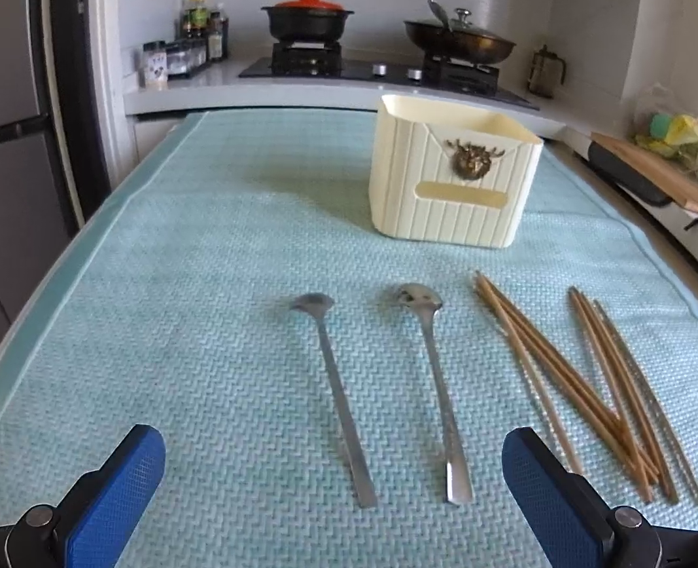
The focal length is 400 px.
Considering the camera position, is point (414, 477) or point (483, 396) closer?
point (414, 477)

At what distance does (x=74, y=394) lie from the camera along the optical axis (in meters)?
0.265

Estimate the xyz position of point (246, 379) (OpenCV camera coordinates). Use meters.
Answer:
(-0.074, 0.069, 0.281)

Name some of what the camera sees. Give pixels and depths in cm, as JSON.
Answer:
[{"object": "bench", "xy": [204, 536], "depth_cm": 18.4}, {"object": "teal woven mat", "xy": [139, 307], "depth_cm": 35.2}]

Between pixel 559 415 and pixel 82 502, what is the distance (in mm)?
275

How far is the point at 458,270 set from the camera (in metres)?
0.382

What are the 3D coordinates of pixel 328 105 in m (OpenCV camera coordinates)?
(-0.040, -0.385, 0.809)

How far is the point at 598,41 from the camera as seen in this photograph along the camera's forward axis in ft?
2.922

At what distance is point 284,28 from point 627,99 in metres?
0.941

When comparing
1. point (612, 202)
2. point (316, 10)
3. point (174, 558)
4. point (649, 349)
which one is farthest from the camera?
point (316, 10)

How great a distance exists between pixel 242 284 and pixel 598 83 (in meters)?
1.217

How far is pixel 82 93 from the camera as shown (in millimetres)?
643

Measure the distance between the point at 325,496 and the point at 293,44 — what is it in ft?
3.443

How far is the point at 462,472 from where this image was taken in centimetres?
21.6

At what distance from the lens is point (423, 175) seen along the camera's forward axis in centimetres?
36.8

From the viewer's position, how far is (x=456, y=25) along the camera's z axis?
0.857 m

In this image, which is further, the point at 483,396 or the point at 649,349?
the point at 649,349

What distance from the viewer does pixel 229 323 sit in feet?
1.085
